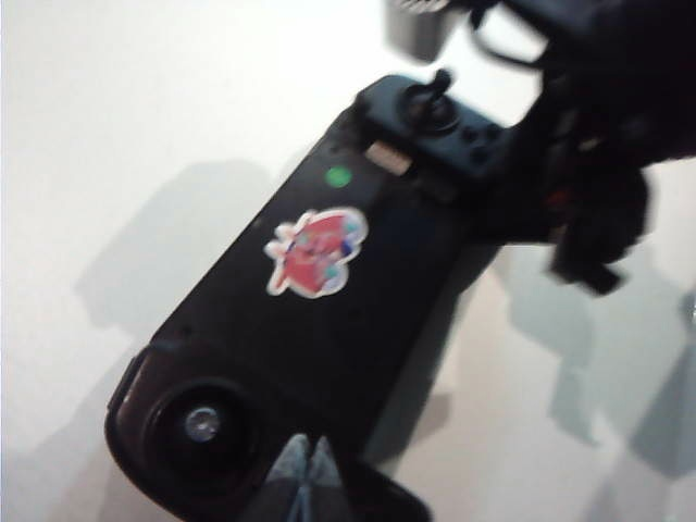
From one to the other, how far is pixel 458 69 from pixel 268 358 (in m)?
0.229

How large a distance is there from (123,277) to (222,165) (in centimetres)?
6.8

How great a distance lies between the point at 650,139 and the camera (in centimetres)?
15.7

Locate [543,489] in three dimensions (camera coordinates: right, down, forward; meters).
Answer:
(0.080, 0.098, 0.214)

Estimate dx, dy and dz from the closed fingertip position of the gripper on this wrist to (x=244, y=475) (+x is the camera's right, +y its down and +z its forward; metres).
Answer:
(-0.023, 0.023, 0.048)

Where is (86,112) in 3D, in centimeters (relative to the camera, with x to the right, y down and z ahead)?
(-11.9, -6.6, 21.8)

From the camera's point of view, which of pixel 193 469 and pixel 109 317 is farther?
pixel 109 317

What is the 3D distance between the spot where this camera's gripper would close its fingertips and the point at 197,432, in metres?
0.061

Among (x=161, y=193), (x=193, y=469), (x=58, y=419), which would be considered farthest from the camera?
(x=161, y=193)

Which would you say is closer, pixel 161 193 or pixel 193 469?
pixel 193 469

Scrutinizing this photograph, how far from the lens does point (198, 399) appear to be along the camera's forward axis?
0.149 metres

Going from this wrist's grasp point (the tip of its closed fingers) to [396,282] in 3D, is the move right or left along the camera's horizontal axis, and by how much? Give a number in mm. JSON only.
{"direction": "right", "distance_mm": 25}

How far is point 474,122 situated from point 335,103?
0.252ft

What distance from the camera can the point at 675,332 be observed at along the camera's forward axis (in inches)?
10.98

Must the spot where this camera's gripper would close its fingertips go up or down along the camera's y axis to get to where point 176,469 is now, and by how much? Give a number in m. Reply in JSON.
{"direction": "down", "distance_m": 0.020}

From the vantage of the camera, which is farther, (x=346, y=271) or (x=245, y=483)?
(x=346, y=271)

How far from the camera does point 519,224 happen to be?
20.4 cm

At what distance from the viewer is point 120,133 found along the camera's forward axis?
8.63 inches

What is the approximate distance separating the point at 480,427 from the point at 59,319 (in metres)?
0.174

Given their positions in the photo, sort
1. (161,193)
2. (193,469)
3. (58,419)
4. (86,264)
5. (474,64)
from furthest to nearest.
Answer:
(474,64)
(161,193)
(86,264)
(58,419)
(193,469)

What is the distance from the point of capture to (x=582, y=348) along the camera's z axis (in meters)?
0.253

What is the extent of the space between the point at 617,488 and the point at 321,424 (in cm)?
15.5

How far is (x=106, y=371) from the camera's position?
0.586 ft

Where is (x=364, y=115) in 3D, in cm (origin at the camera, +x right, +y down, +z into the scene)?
(0.4, -6.8, 22.9)

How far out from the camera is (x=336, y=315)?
18.4 centimetres

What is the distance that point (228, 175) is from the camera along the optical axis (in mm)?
228

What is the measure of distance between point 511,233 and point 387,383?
8.4 cm
